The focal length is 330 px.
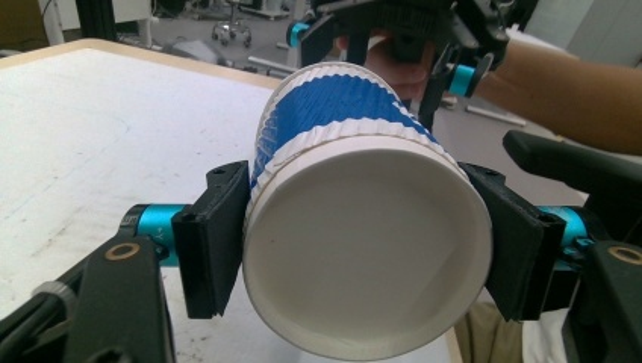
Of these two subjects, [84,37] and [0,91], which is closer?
[0,91]

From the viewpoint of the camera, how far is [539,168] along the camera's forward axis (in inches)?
13.73

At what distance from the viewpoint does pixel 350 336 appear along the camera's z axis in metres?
0.086

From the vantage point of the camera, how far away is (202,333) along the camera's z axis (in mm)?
180

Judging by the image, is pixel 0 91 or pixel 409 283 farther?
pixel 0 91

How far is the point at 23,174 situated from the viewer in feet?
0.833

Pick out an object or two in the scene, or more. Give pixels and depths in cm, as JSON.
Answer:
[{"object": "blue-and-white paper cup", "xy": [356, 220], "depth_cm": 7.4}]

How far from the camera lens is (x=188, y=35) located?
3080mm

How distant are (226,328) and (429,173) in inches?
6.47

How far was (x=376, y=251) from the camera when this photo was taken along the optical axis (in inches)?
3.05

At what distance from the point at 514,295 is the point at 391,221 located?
0.032 m

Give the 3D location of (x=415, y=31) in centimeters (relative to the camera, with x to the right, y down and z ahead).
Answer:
(6.2, -9.9, 21.5)

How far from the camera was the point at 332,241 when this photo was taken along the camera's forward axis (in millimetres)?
76

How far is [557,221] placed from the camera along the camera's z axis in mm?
69

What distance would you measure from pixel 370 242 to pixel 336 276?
0.012 metres

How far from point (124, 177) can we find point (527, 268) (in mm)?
293

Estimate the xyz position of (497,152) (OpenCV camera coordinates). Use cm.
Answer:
(124.5, -20.6, 231.6)

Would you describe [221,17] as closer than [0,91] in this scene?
No
